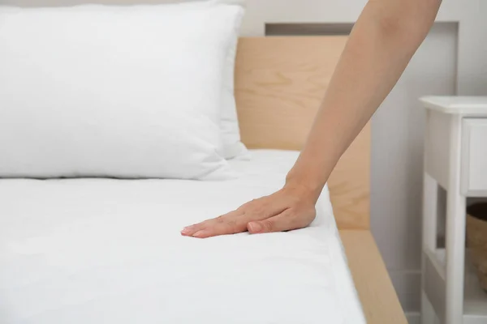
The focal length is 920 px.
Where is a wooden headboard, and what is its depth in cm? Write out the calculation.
Location: (294, 108)
Edge pixels: (255, 38), (368, 226)
Span in pixels = sqrt((368 - 255)^2 + (226 - 38)^2) = 219 px
Real span ≈ 48.0 cm
Distance from the camera = focal length * real span / span in pixels = 920 * 48.0 / 219 = 201.6 cm
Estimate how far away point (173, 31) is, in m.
1.682
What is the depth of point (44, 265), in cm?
104.2
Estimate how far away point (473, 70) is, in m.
2.065
